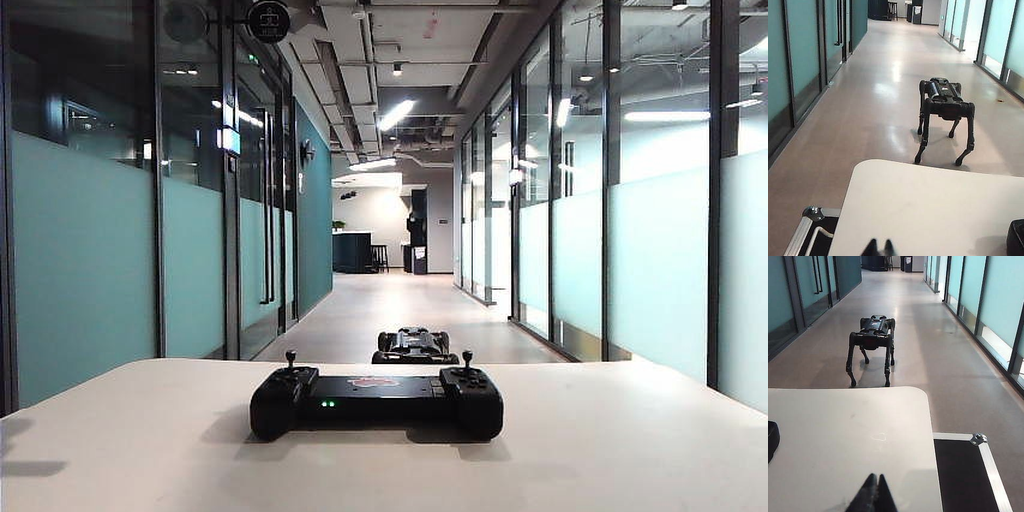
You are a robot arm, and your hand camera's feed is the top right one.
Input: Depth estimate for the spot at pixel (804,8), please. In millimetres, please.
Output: Approximately 2507 millimetres.
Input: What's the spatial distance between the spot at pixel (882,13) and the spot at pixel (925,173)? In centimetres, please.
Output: Approximately 727.4 centimetres.
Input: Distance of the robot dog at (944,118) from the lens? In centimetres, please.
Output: Approximately 189.7 centimetres.
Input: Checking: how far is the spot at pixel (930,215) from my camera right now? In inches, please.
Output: Approximately 18.6 inches.
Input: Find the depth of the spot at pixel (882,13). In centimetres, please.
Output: Approximately 726.5 centimetres.
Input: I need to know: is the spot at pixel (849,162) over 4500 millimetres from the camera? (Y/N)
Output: N.
